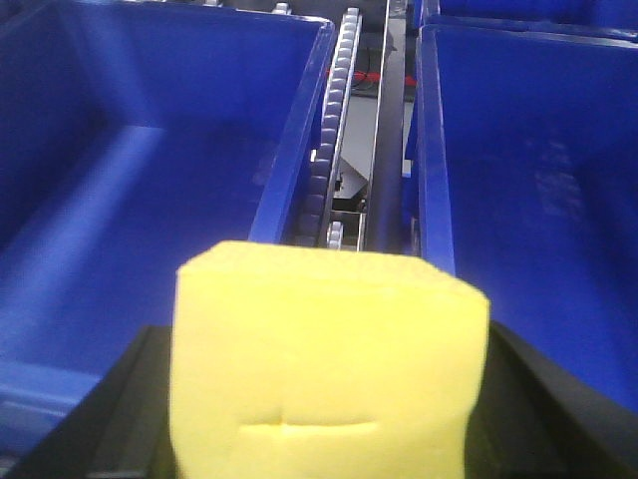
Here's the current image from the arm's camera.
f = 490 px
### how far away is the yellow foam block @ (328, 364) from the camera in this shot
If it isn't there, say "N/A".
3.0 in

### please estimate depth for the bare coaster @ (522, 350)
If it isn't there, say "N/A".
N/A

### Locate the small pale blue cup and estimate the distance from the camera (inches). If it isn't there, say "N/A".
N/A

